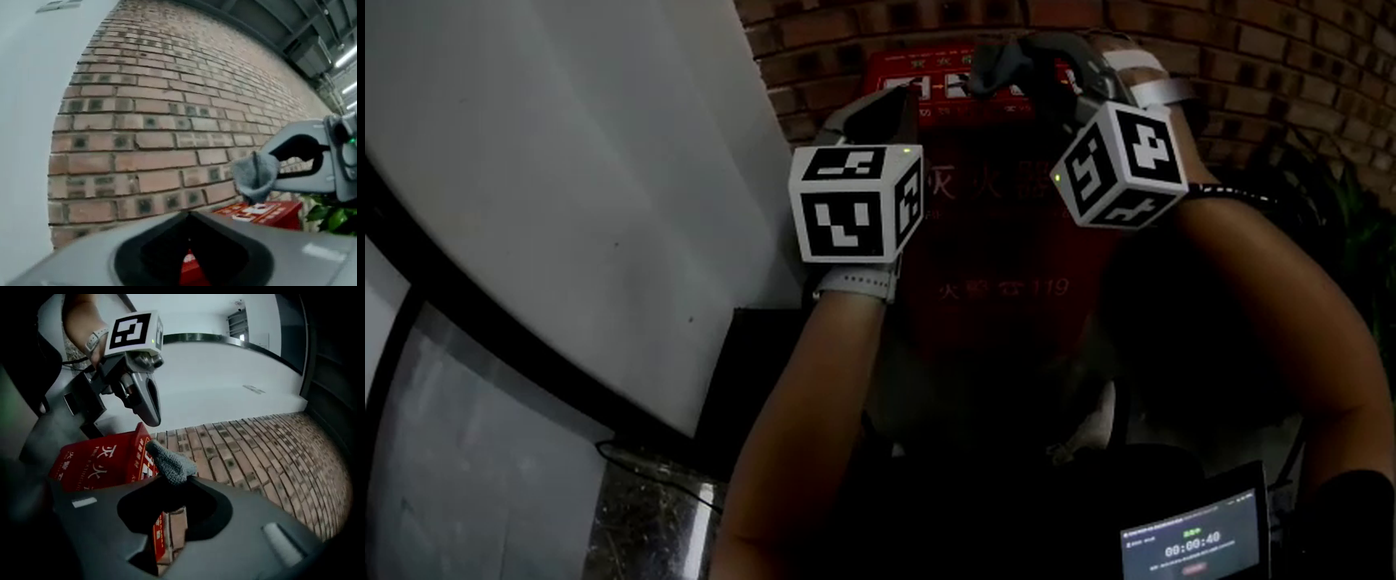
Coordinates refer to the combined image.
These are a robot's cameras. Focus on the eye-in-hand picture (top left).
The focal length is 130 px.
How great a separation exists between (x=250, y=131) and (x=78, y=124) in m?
0.648

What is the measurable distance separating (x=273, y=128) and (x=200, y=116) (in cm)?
48.7

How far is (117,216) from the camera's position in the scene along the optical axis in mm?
270

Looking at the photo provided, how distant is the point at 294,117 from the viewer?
0.852 meters

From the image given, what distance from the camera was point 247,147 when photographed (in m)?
0.498

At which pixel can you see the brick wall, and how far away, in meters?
(161, 128), 0.398 meters

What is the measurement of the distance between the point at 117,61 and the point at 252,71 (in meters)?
0.931

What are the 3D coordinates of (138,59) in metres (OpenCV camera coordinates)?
(-0.171, -0.357, 0.489)

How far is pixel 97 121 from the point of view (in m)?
0.340

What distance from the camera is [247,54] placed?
3.317ft

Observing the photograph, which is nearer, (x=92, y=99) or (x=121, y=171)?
(x=121, y=171)

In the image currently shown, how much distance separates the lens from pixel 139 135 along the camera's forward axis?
0.365 metres

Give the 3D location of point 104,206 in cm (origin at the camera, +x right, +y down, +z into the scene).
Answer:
(-17.8, 15.0, 26.9)

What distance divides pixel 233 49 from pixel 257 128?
31.68 inches

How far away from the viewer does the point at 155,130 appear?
0.391m

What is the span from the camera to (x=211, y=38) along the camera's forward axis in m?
0.855

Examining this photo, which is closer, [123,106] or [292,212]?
[292,212]
